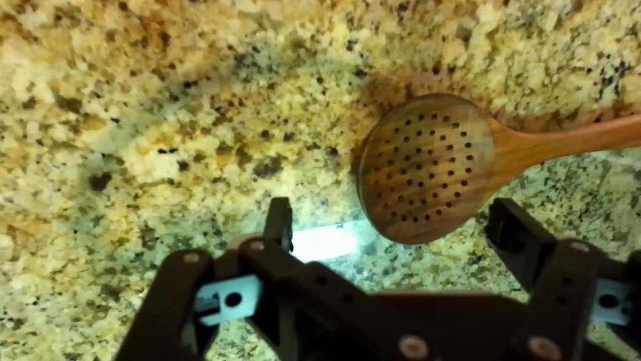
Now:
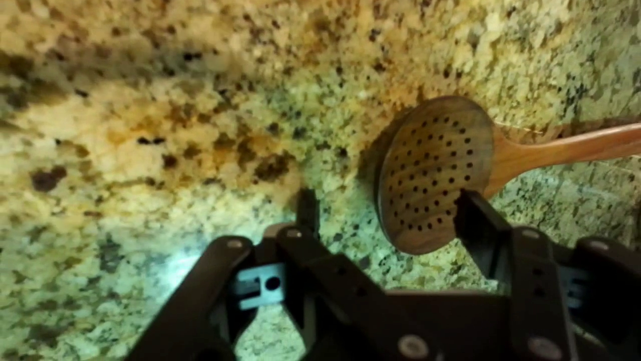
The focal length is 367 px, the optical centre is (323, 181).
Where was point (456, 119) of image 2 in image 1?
[445, 115]
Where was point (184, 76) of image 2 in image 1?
[186, 100]
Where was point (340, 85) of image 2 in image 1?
[323, 93]
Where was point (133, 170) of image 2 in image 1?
[157, 173]
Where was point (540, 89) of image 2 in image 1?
[560, 73]
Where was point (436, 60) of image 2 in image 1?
[423, 59]
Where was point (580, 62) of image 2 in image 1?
[616, 37]
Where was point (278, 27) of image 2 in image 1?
[258, 51]
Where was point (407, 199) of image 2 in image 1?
[399, 192]
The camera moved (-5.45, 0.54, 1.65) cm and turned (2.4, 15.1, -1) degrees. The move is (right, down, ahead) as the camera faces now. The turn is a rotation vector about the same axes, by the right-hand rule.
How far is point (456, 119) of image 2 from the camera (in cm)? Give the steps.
Same point in image 1: (445, 115)
Lens distortion: small
Corrected for the turn = (445, 115) rotated by (-2.4, -15.1, 1) degrees = (345, 135)
Shift in x = 345 - 456 = -111 px
Pixels from centre = 345 - 323 = 22 px
Depth = (focal length * move right - pixels from centre * move ahead) / shift = (367 * (-5.45) - 22 * 1.65) / (-111) = (-2000.15 - 36.3) / (-111) = -2036.45 / (-111) = 18.3 cm
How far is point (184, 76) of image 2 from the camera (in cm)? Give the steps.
Same point in image 1: (186, 100)
Lens distortion: small
Corrected for the turn = (186, 100) rotated by (-2.4, -15.1, 1) degrees = (64, 102)
Shift in x = 64 - 184 = -120 px
Pixels from centre = 64 - 323 = -259 px
Depth = (focal length * move right - pixels from centre * move ahead) / shift = (367 * (-5.45) - (-259) * 1.65) / (-120) = (-2000.15 - (-427.35)) / (-120) = -1572.8 / (-120) = 13.1 cm
